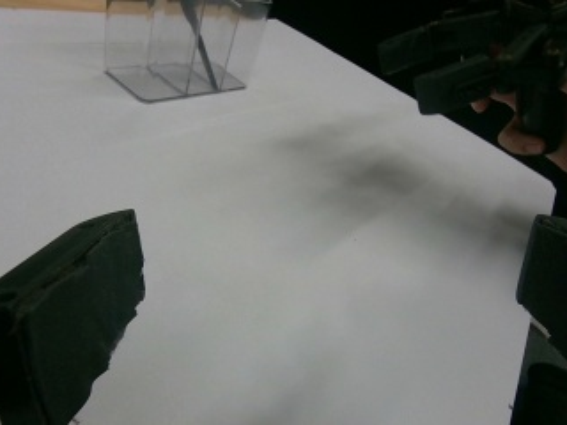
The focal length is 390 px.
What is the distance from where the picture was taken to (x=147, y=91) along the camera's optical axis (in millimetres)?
318

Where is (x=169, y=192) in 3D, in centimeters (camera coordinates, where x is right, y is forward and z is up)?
(-7.2, 24.4, 1.3)

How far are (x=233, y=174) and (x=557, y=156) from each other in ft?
0.83

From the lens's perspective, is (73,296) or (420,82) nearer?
(73,296)

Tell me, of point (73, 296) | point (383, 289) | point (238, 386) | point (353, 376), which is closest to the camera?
point (73, 296)

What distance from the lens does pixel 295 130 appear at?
366 mm

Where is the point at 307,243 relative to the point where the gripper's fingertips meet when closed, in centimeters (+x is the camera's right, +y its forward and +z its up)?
(0.3, 13.7, -1.3)

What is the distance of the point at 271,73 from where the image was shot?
45.7 cm

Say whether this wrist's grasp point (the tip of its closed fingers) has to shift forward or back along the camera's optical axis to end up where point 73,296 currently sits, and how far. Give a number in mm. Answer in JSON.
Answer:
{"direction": "back", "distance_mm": 47}

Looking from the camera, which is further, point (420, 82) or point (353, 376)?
point (420, 82)

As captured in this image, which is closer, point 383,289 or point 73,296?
point 73,296

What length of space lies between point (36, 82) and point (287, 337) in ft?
0.85

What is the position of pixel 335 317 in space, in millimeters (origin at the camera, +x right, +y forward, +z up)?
(29, 211, -58)

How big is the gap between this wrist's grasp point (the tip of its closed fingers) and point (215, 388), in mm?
92

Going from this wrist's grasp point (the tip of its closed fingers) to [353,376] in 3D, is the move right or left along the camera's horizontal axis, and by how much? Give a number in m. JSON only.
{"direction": "right", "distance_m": 0.022}

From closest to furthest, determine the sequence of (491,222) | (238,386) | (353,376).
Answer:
(238,386) → (353,376) → (491,222)

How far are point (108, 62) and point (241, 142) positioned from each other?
12.8 centimetres

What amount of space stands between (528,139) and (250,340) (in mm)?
250

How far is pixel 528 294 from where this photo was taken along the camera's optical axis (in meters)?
0.08

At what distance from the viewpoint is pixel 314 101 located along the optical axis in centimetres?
43.5

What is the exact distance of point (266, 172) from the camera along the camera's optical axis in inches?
11.64

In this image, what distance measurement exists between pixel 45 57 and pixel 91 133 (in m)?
0.11

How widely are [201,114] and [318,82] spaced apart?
20.8 centimetres

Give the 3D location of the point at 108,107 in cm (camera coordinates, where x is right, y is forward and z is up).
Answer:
(-13.1, 29.3, 7.9)

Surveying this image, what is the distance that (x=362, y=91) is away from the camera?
519 millimetres

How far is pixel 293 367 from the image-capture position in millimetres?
180

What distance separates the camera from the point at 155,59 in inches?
11.97
